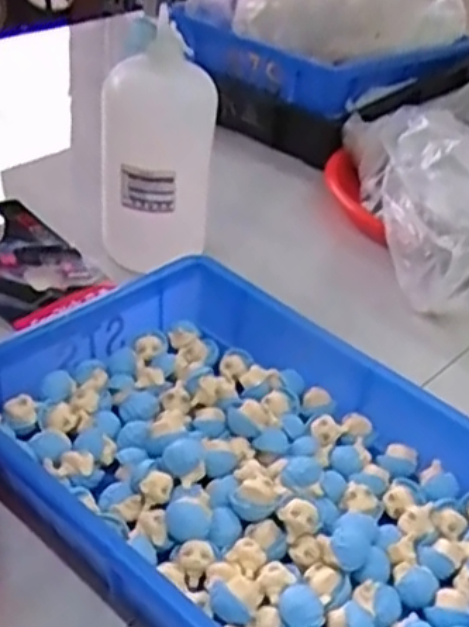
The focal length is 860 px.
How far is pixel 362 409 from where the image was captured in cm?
60.6

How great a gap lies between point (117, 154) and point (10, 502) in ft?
0.974

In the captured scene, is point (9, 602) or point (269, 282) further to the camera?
point (269, 282)

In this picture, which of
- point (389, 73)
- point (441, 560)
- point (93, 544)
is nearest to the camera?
point (93, 544)

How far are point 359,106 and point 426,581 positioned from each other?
591 millimetres

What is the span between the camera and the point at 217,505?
52.1 cm

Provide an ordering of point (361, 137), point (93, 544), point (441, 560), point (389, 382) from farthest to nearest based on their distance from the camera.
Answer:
1. point (361, 137)
2. point (389, 382)
3. point (441, 560)
4. point (93, 544)

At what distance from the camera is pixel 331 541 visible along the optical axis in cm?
49.5

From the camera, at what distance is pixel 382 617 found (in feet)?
1.551

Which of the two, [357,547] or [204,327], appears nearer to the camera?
[357,547]

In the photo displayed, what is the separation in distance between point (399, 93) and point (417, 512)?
0.599m

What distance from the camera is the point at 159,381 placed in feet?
2.009

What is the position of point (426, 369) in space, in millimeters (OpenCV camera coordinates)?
(155, 46, 688)

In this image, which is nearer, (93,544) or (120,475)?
(93,544)

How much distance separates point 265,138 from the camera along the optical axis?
0.986 m

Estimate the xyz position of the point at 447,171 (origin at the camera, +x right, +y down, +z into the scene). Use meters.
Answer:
(0.179, -0.119, 0.719)

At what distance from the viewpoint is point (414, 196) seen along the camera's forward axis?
765 millimetres

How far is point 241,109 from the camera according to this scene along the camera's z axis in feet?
3.207

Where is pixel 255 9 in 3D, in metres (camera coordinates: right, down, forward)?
(0.024, -0.342, 0.978)

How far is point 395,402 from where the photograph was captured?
58.1 centimetres

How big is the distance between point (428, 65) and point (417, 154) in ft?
1.144

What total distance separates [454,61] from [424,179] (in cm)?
39.3

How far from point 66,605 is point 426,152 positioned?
468 mm
